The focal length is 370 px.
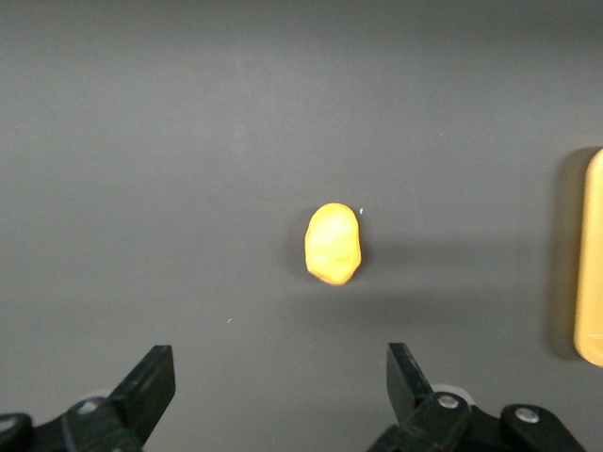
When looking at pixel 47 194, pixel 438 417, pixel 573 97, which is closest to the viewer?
pixel 438 417

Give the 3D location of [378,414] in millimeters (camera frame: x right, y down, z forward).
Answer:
(98, 244, 479)

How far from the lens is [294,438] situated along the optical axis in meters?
0.491

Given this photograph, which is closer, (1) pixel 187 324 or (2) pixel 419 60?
(2) pixel 419 60

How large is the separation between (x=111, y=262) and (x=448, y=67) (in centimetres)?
46.4

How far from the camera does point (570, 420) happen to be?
469 mm

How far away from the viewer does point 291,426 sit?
48.8 cm

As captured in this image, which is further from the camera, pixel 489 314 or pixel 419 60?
pixel 489 314

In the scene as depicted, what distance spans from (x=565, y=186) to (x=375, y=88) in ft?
0.815

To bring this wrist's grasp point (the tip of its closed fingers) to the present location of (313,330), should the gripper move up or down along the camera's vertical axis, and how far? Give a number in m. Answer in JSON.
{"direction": "down", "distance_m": 0.065}

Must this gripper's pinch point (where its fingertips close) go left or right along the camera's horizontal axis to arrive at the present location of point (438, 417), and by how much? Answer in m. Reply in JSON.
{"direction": "right", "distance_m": 0.047}

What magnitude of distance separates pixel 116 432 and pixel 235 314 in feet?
1.256

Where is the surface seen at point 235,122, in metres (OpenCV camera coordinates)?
(-0.080, -0.124, 0.423)

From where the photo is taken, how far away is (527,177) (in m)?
0.419

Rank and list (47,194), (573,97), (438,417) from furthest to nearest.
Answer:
1. (47,194)
2. (573,97)
3. (438,417)

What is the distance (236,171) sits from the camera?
1.420ft

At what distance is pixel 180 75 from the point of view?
1.367ft

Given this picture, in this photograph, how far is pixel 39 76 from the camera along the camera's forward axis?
1.390ft

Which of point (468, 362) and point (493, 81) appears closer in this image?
point (493, 81)

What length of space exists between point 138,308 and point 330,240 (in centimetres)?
27.0

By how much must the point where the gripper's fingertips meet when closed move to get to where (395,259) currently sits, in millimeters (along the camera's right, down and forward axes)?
(120, -27, 279)

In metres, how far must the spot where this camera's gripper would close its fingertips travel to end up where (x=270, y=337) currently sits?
0.314

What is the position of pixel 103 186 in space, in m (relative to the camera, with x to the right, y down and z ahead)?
(-0.246, -0.053, 0.443)

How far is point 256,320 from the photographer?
1.523 feet

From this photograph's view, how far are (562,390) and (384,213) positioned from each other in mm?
325

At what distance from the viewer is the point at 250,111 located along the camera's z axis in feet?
1.378

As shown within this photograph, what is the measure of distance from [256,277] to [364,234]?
0.467 ft
